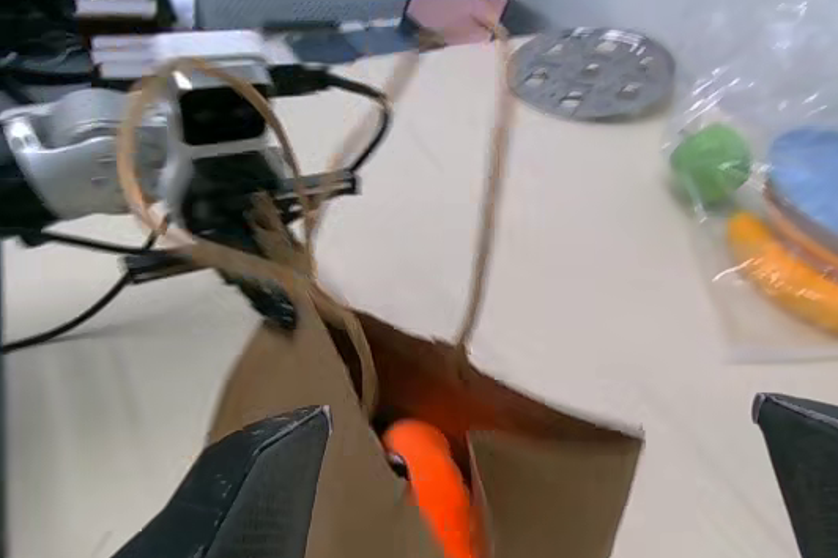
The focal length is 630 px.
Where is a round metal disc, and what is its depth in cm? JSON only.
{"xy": [586, 74], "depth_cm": 74.8}
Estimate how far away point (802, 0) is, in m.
0.548
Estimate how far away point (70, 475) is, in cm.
35.9
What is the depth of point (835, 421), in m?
0.082
